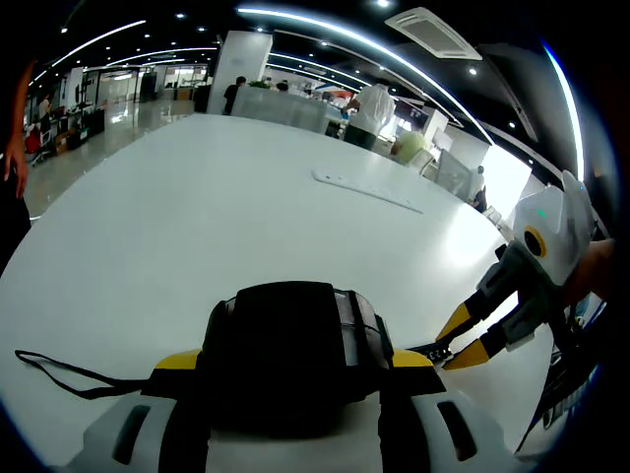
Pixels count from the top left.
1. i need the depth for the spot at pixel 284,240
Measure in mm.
About 221 millimetres
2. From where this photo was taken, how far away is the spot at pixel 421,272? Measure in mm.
About 252 millimetres
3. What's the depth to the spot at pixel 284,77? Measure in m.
About 3.957 metres
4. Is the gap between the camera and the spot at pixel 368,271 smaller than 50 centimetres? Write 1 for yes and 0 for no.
1
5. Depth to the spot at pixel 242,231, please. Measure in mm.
About 214 millimetres
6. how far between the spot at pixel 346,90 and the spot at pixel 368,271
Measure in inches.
About 229.5 inches
